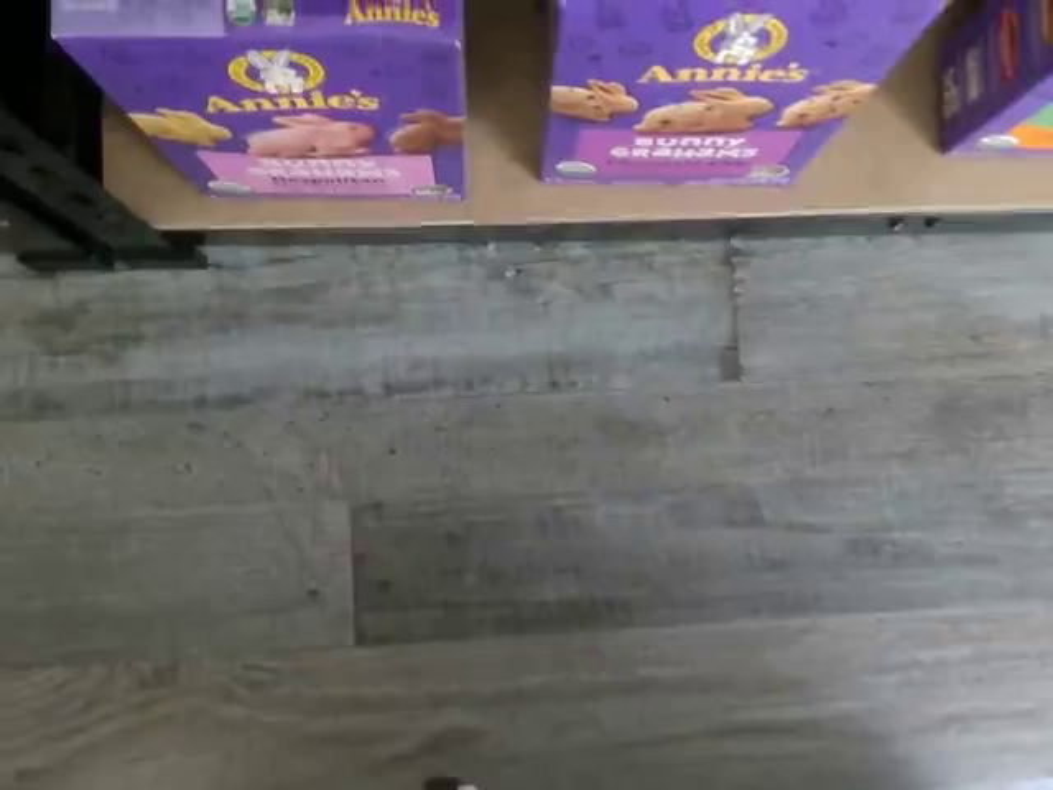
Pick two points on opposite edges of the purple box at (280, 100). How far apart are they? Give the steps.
Real span ≈ 13.5 cm
Endpoints: (114, 100), (464, 100)
Apparent span = 464 - 114 = 350 px
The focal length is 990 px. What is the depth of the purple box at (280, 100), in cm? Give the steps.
Depth = focal length × real span / apparent span = 990 × 13.5 / 350 = 38.2 cm
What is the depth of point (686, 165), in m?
0.508
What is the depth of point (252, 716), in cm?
57.4
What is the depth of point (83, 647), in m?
0.575
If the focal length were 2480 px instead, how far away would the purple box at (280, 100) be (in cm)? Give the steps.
Depth = focal length × real span / apparent span = 2480 × 13.5 / 350 = 95.7 cm
